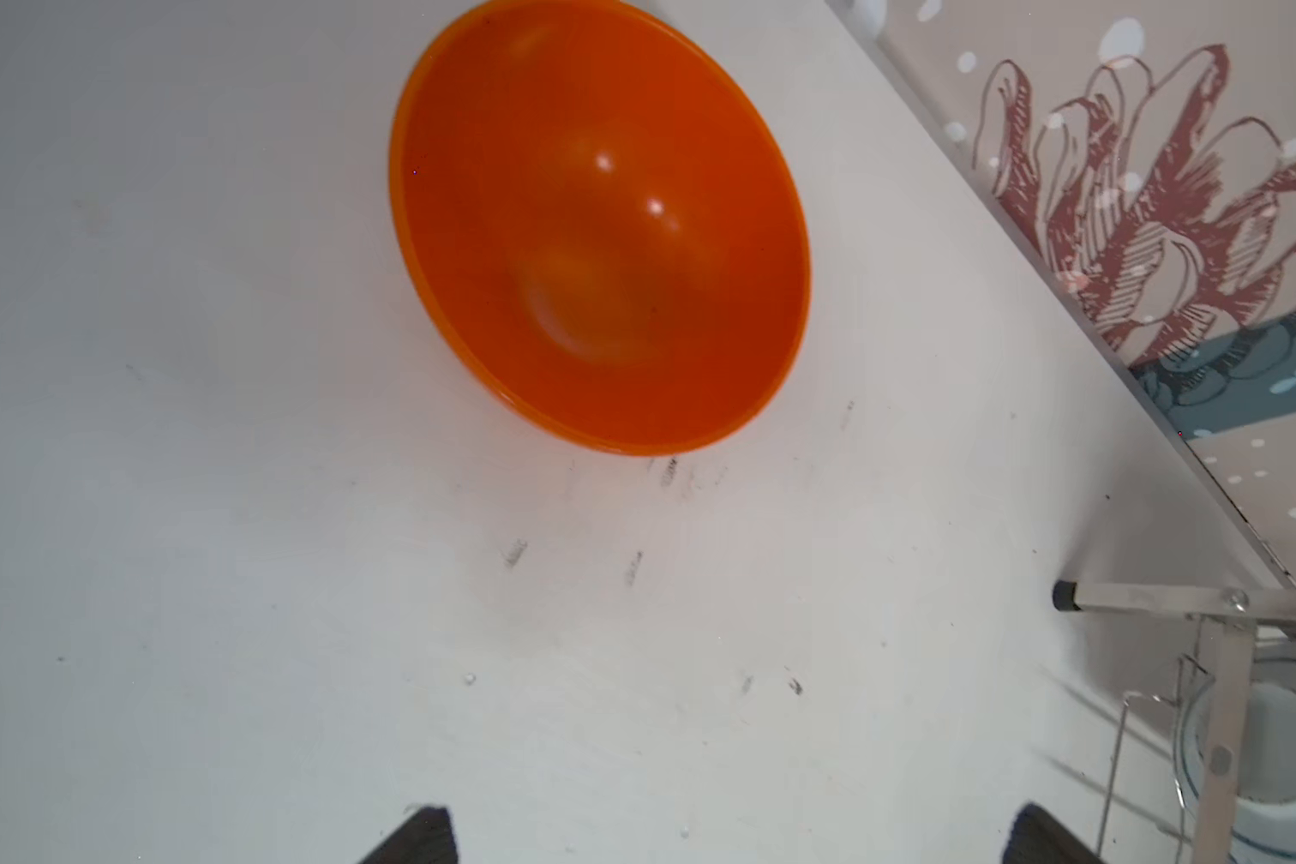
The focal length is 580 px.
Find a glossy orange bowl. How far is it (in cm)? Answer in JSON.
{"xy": [602, 232], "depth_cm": 19.4}
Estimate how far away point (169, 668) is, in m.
0.14
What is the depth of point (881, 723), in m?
0.26
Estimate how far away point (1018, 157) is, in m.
0.33
